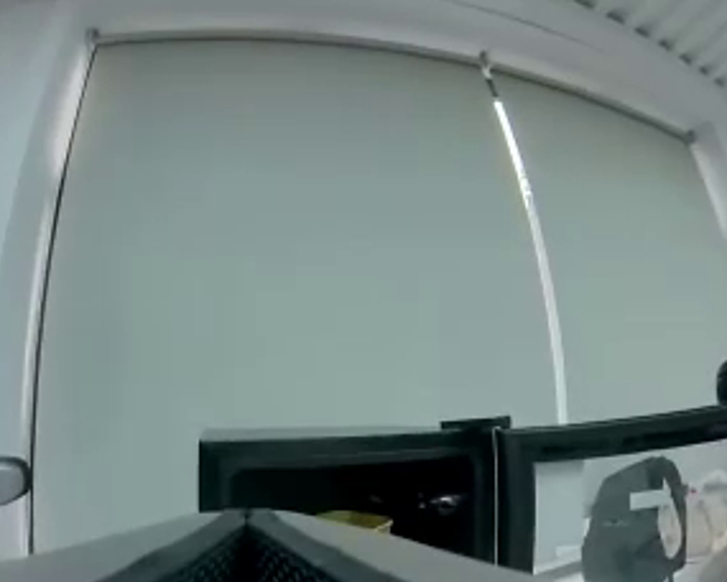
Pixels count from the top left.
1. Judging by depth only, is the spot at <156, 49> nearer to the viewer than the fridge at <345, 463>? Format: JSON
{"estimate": false}
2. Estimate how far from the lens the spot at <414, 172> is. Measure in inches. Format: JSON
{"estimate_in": 58.1}
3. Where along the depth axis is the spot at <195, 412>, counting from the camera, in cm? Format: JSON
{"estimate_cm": 97.4}
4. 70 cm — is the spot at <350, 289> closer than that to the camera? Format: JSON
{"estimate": false}
